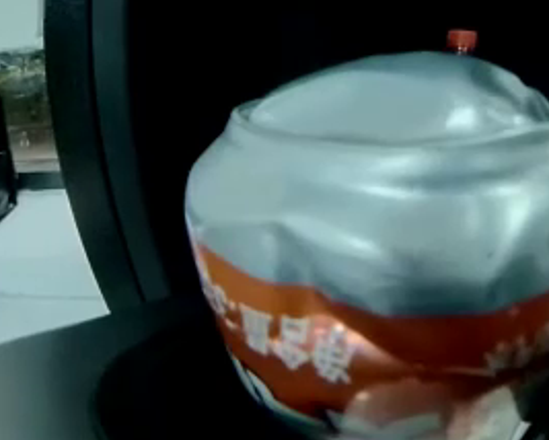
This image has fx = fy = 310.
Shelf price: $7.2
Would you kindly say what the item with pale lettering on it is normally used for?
It is normally used to hold and protect a product.
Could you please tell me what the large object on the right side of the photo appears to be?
A shiny printed package
What's the length of the vector from point x=130, y=114 to the point at x=114, y=17 (millimeters)?
34 mm
From where this photo was taken, how far away is point x=142, y=249 (millimeters)?
142 mm
For this image, determine the depth of point x=130, y=114. In millimeters, please.
111 mm
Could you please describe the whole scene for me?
A shiny silver and orange package with pale printed characters fills the right side of the view, with a small red object at its top. Behind it is a very dark area, with a curved dark edge to the left. Beyond that edge, a brighter area with a pale surface can be seen.
From where this photo was taken, how far away is the point at x=114, y=17 (millimeters)?
94 mm
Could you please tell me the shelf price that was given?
$7.2
